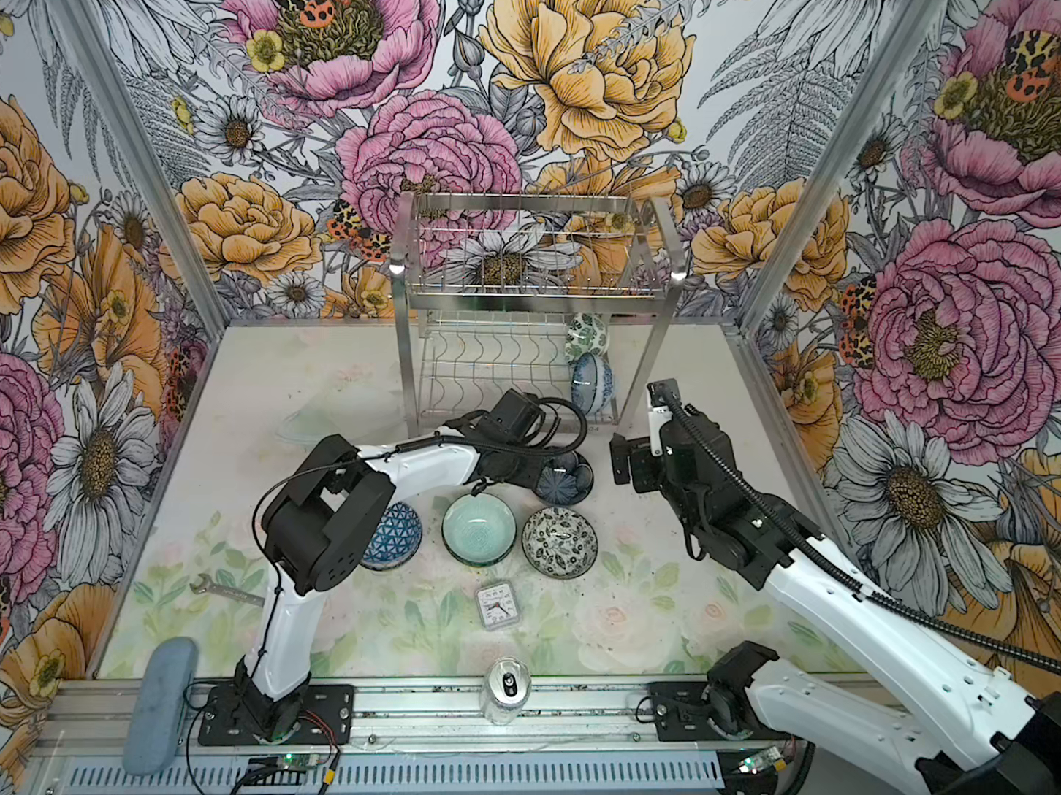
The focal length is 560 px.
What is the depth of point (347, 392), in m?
1.108
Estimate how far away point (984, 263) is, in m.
0.720
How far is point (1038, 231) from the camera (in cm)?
65.4
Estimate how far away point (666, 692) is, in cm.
76.6
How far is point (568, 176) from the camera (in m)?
1.006
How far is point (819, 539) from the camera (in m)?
0.523
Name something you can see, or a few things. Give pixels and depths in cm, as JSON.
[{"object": "silver can", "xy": [508, 681], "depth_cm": 65.5}, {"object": "small white square clock", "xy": [498, 607], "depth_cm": 82.6}]
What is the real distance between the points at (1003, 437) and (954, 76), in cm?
49.1
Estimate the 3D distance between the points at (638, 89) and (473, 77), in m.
0.266
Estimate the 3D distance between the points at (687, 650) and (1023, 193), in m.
0.729
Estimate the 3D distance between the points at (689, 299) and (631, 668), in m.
0.786
